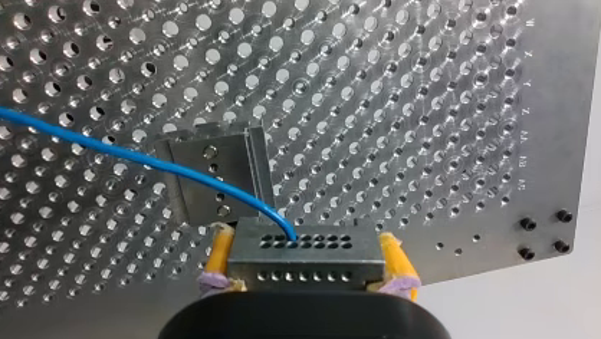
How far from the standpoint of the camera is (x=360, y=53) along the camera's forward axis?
279mm

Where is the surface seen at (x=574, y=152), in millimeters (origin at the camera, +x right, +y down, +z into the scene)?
(205, -12, 326)

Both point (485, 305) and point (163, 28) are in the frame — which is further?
point (485, 305)

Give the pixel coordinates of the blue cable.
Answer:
(138,160)

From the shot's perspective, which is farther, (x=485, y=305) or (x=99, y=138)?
(x=485, y=305)

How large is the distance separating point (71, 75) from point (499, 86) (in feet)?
0.91

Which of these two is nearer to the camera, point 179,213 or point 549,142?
point 179,213

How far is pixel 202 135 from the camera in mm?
177

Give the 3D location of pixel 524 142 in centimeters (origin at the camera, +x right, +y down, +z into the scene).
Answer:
(16.3, -1.9, 31.8)

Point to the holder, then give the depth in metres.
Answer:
(239, 168), 0.180 metres

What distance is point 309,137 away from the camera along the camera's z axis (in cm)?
29.9

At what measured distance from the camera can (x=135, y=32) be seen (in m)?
0.26

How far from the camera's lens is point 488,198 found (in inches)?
13.18

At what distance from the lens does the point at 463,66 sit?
29.3 centimetres

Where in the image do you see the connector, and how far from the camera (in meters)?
[304,267], 0.118 meters

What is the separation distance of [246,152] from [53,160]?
17.8 cm

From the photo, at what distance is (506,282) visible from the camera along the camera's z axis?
1.520ft

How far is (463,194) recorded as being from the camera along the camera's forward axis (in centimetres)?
33.1

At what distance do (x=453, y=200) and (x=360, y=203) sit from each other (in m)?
0.07
